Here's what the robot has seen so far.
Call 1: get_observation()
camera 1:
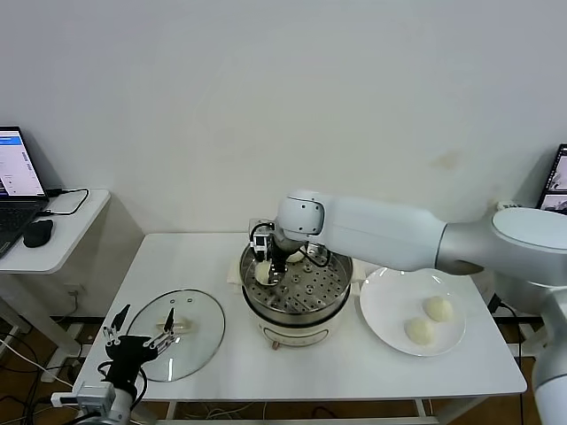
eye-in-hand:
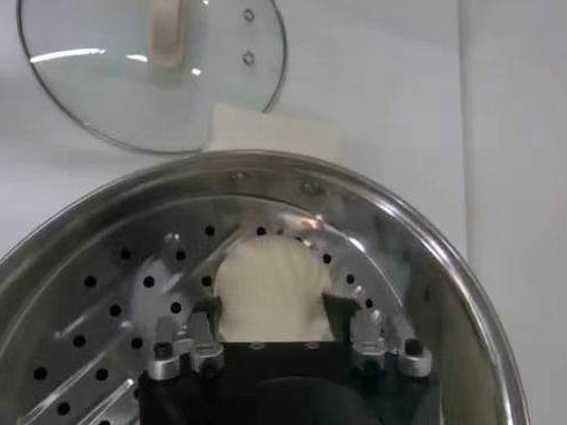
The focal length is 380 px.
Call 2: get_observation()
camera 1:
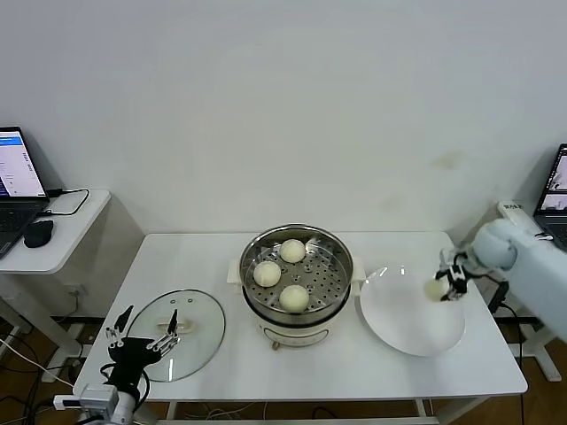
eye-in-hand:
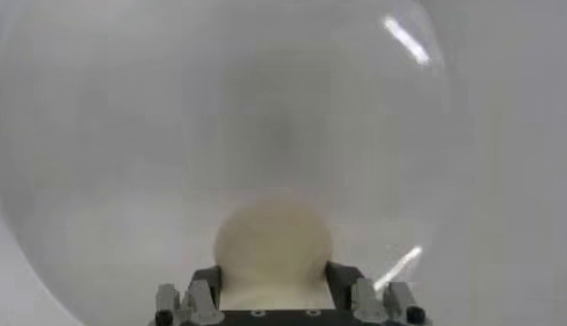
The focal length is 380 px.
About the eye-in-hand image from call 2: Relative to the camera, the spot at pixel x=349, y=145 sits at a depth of 29 cm.
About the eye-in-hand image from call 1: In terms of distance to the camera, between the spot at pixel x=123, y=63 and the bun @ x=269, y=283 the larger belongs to the spot at pixel x=123, y=63.
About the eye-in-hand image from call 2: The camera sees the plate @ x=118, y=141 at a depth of 24 cm.
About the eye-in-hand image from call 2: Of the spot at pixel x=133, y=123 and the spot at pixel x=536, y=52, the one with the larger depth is the spot at pixel x=536, y=52.
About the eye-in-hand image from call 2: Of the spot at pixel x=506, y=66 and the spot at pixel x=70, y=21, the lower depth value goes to the spot at pixel x=70, y=21.
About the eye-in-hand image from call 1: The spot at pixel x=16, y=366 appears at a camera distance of 19 cm.
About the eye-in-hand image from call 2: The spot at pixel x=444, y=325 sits 33 cm from the camera.
